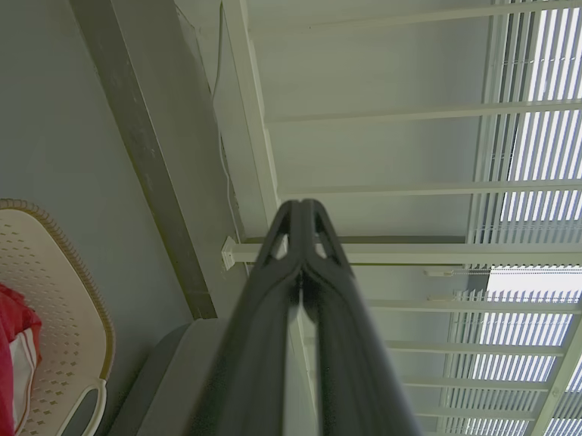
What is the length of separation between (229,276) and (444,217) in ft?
2.135

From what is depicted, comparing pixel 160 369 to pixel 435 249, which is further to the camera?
pixel 435 249

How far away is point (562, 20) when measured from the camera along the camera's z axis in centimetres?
71.6

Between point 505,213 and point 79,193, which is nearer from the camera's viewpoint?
point 79,193

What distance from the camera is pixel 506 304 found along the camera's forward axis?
41.82 inches

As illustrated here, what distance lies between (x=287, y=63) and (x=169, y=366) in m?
0.764

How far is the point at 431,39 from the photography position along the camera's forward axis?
85.6cm

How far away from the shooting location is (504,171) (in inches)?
34.56

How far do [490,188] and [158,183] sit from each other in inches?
28.93

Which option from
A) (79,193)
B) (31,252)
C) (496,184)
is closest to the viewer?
(31,252)

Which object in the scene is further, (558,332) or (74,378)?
(558,332)

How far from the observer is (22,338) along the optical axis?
432 millimetres

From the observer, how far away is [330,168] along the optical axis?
107.8 cm

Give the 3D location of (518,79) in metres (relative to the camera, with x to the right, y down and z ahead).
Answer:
(0.508, -0.309, 0.796)

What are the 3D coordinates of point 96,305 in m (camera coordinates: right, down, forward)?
(-0.253, 0.114, 0.481)

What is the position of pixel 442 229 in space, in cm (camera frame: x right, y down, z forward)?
(44.6, 3.2, 109.6)

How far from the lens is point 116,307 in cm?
70.7

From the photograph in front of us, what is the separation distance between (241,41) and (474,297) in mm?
943

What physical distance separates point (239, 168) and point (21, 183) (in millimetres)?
662

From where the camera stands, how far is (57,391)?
461mm

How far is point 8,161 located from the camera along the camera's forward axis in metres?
0.481

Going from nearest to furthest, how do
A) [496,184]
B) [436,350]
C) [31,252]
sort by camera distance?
1. [31,252]
2. [496,184]
3. [436,350]

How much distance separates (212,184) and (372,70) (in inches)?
20.29
